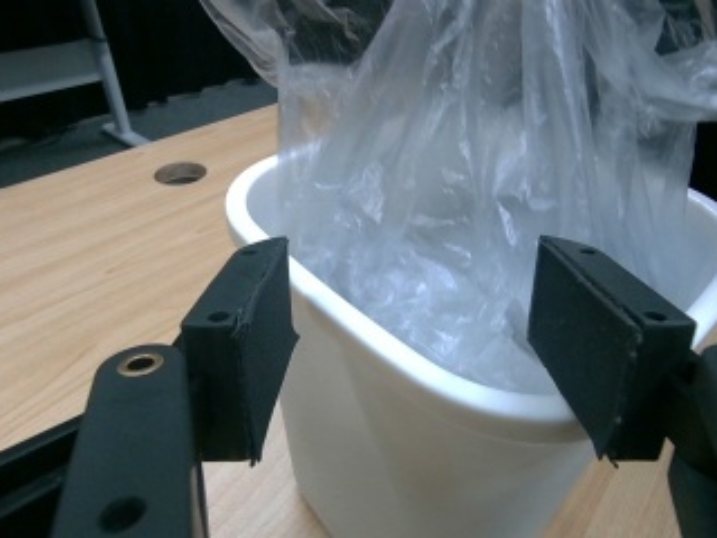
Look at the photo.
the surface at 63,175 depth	471 mm
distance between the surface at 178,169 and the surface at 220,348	461 mm
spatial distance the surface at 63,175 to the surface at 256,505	393 mm
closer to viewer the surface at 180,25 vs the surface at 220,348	the surface at 220,348
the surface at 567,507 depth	228 mm
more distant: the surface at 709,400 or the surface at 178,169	the surface at 178,169
